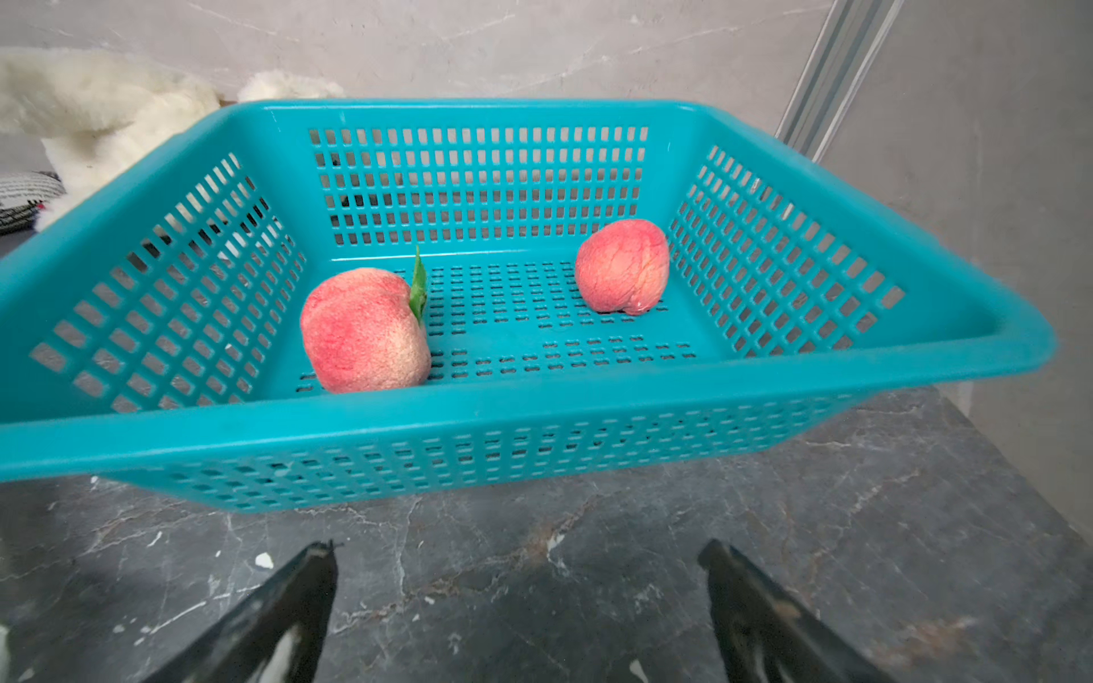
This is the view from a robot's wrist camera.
Could you tell me the width of the peach at (x=620, y=268)?
A: 0.03 meters
B: 0.13 meters
C: 0.06 meters
D: 0.28 meters
=> C
